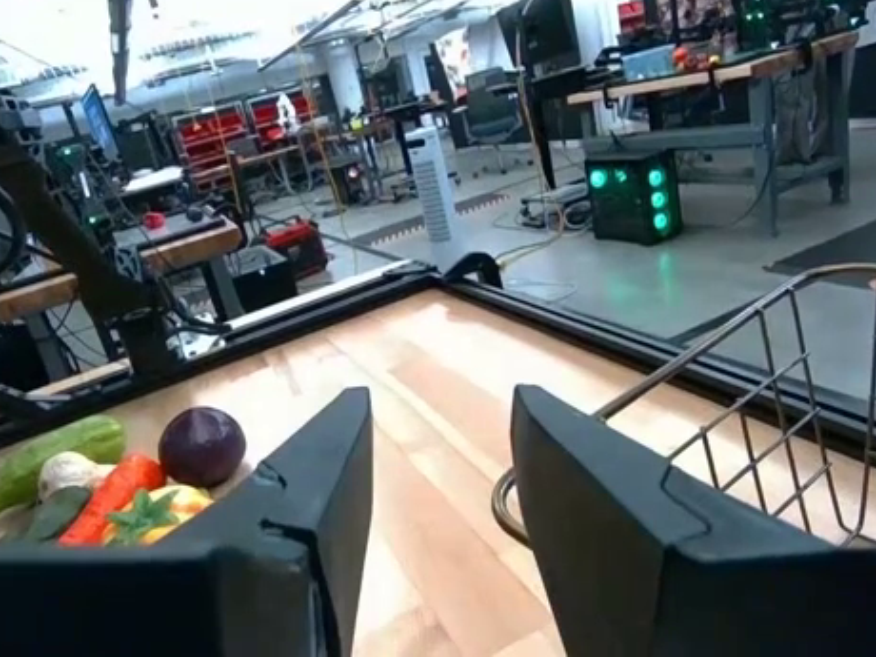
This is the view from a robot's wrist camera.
**Question:** Give the up/down error between the gripper's forward axis and the orange carrot, measured in the wrist camera view. No need to be exact. Don't use digits.
**Answer:** Down twenty-three centimetres.

**Question:** Determine if the end effector, advanced 10 centimetres along its pointing direction, would still be short of the orange carrot.
**Answer:** Yep.

**Question:** Which side of the fingers is the orange carrot on, and how far over? No need to be exact. Don't use digits.
**Answer:** Left nineteen centimetres.

